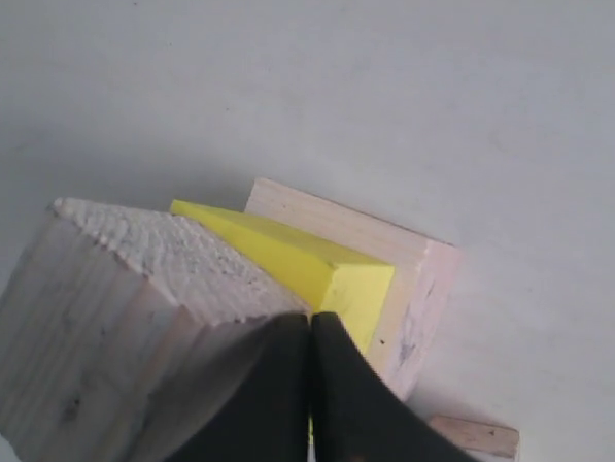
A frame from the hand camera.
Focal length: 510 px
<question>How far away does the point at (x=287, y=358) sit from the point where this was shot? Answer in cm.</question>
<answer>9.4 centimeters.</answer>
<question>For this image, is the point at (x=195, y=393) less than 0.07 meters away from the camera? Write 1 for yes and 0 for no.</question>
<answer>0</answer>
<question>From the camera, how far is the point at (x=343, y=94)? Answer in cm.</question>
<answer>29.1 centimeters.</answer>
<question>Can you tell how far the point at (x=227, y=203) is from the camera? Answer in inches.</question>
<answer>12.6 inches.</answer>
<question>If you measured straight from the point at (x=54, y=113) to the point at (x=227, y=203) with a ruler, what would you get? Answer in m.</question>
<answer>0.182 meters.</answer>
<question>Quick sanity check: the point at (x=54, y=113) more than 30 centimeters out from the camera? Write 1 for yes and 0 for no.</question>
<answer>1</answer>
